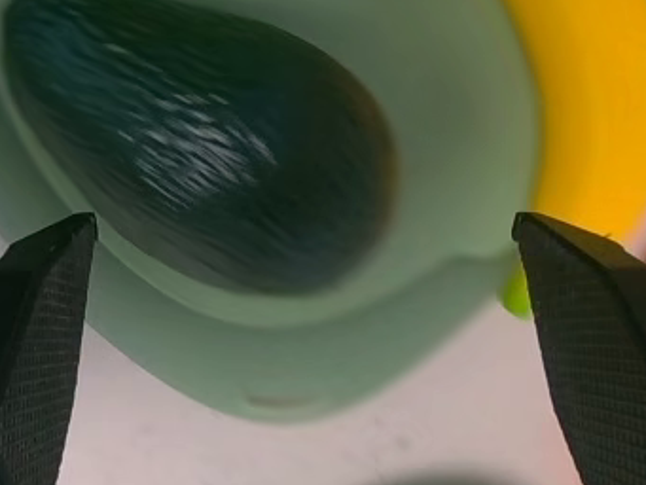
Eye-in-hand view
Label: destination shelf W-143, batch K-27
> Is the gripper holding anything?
No, its jaws are open and nothing is held between them.
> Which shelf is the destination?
The destination is shelf W-143.
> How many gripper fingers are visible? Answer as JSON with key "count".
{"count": 2}
> depth from camera for the avocado at [196, 135]
[centimeters]
16.4
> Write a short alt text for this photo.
A dark green avocado-like fruit rests in a pale green dish, seen between two black gripper fingers.
